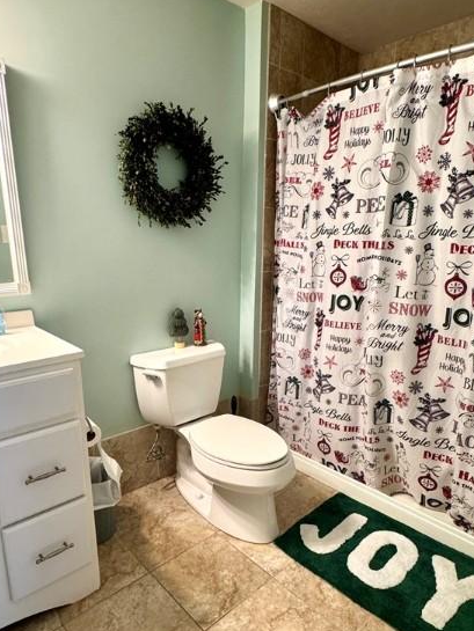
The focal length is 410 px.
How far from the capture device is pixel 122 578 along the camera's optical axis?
1.44 metres

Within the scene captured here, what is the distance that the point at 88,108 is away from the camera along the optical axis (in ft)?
5.32

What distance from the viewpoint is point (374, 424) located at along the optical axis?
183 centimetres

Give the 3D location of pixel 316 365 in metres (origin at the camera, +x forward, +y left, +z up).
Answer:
(2.02, -0.39, -0.25)

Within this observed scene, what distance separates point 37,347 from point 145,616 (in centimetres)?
95

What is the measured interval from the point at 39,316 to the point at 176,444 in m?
0.92

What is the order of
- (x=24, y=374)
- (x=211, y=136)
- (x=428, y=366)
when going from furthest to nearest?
(x=211, y=136), (x=428, y=366), (x=24, y=374)

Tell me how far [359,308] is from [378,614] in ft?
3.80

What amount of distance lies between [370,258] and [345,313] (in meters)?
0.26

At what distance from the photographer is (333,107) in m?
1.85

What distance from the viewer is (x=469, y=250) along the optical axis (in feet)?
5.03

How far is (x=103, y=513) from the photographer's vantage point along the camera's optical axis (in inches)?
62.4

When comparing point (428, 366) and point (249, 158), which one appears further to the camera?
point (249, 158)

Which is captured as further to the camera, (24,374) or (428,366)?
(428,366)

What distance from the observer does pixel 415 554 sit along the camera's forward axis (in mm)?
1590

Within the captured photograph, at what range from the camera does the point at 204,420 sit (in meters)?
1.85

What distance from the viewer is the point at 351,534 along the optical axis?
169cm

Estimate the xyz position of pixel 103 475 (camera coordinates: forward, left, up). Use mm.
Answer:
(1610, 538, -648)

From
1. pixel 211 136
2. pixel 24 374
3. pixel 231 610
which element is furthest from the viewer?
pixel 211 136

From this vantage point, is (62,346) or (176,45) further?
(176,45)

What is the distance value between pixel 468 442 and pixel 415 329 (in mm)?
481

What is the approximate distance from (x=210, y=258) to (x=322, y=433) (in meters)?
1.05

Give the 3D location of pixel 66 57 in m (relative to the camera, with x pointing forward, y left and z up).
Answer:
(1.55, 0.61, 0.92)
